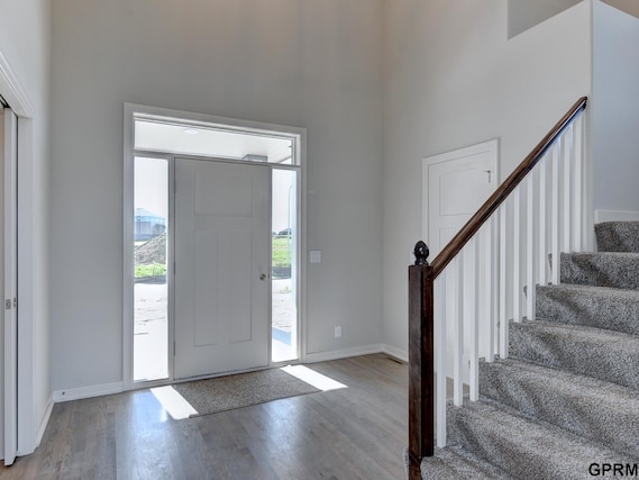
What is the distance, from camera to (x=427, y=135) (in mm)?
4183

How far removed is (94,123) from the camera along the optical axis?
11.0ft

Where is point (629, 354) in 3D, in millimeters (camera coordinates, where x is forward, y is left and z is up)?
(1843, -1387, -514)

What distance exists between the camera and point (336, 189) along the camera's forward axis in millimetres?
4494

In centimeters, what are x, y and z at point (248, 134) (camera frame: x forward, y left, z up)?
(411, 73, 109)

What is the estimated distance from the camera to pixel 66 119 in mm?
3258

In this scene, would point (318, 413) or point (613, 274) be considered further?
point (318, 413)

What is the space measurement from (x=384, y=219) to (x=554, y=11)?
249cm

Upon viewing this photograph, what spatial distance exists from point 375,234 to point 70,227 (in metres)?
3.11

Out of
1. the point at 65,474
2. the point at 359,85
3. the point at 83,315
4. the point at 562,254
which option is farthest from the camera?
the point at 359,85

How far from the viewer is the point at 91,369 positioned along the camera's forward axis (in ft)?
10.9

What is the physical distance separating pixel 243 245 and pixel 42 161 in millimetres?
1825

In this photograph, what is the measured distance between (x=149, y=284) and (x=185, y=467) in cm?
176

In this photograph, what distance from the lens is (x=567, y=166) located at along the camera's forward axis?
2.68 m

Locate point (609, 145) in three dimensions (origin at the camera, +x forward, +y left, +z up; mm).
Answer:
(2899, -2044, 667)

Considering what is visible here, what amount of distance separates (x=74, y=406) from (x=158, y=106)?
2.63m

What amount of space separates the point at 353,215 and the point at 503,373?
9.00 feet

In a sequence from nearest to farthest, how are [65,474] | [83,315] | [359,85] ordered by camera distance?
1. [65,474]
2. [83,315]
3. [359,85]

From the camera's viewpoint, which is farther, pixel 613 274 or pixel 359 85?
pixel 359 85

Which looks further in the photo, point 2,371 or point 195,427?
point 195,427

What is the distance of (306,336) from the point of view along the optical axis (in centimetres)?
431

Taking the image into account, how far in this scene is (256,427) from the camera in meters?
2.83

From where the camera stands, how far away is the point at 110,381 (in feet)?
11.1
